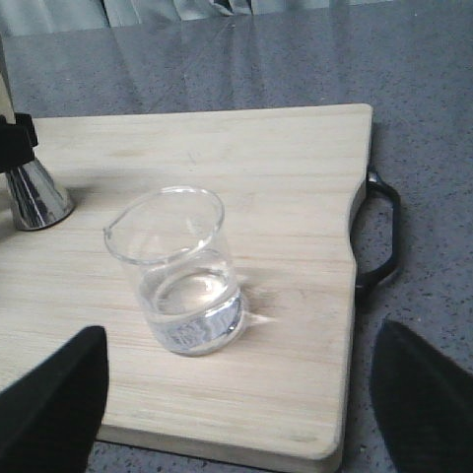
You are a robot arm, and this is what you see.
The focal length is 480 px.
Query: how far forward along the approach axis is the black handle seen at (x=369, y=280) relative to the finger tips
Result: The forward distance from the fingertips along the approach axis to the black handle seen at (x=369, y=280) is 113 millimetres.
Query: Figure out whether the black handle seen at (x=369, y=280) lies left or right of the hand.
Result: For alignment with the black handle seen at (x=369, y=280), the direction of travel is right.
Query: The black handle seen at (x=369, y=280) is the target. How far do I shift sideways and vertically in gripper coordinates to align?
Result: To line the gripper up with the black handle seen at (x=369, y=280) in its own frame, it should move 61 millimetres to the right and 37 millimetres down.
